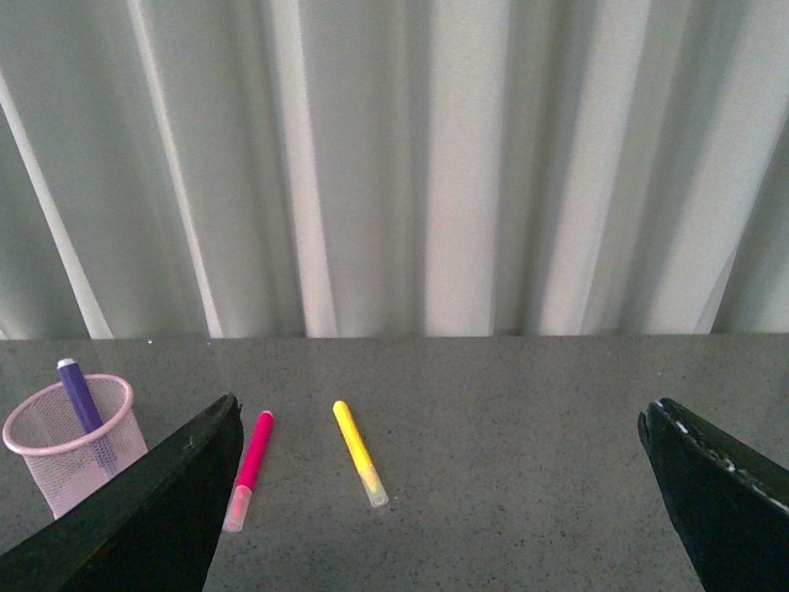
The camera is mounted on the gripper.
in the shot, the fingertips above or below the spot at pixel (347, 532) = above
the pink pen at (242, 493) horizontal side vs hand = left
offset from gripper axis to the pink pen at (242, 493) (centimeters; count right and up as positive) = -14.0, -28.5
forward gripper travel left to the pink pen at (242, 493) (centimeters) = 20.6
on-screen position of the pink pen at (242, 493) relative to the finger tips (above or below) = below
